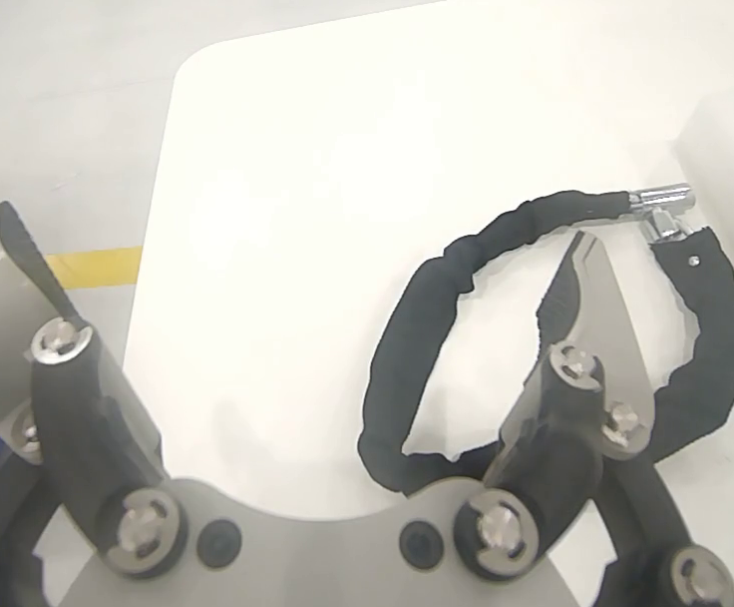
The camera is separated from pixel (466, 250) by 31.6 cm.
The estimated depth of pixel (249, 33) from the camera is 143.7 cm.
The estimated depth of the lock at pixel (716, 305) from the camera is 29.0 cm.
